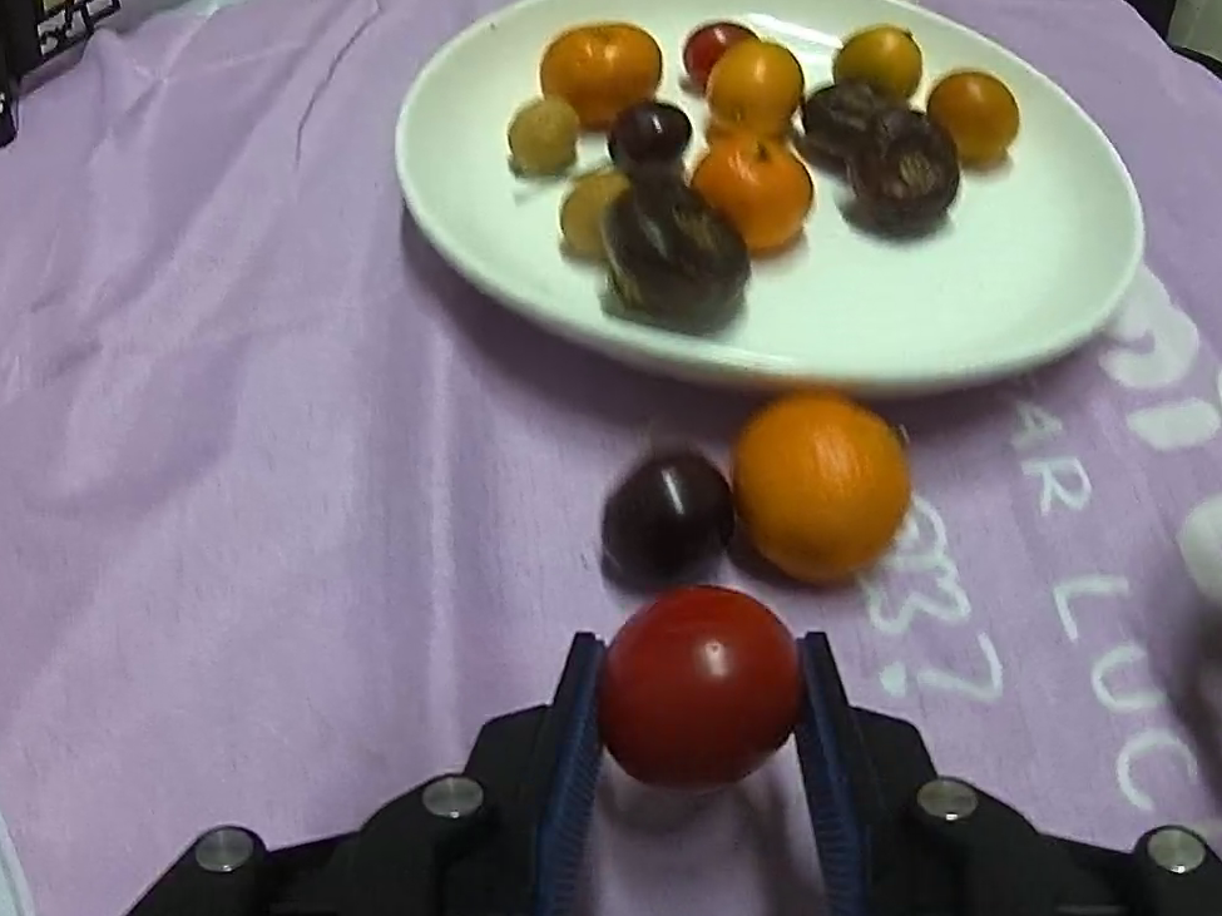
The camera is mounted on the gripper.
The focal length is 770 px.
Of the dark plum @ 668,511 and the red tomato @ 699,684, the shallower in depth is the red tomato.
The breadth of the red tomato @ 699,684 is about 2.8 cm.
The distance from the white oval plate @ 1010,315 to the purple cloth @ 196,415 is 24.4 cm.
